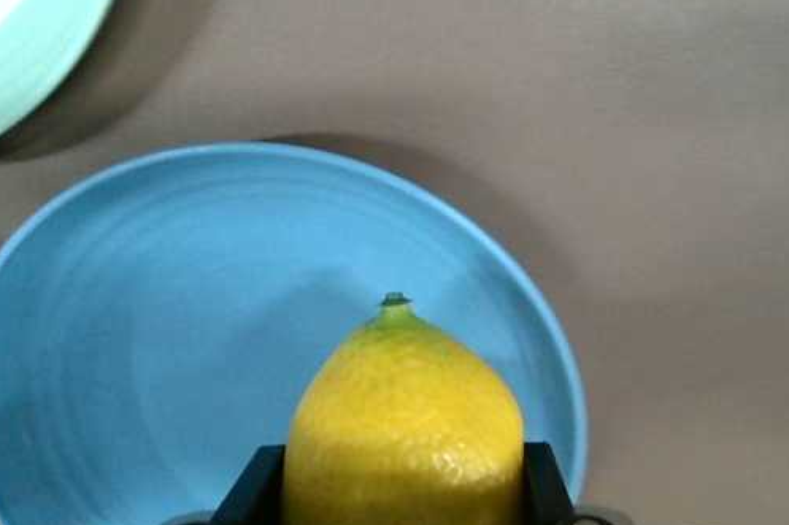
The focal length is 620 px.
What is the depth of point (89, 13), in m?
0.16
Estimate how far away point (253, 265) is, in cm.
19.6
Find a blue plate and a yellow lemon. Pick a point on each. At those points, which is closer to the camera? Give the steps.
Blue plate: at (140, 337), depth ≈ 20.5 cm
Yellow lemon: at (402, 463), depth ≈ 13.1 cm
Depths: 13.1 < 20.5
Answer: yellow lemon
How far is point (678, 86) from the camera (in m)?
0.18
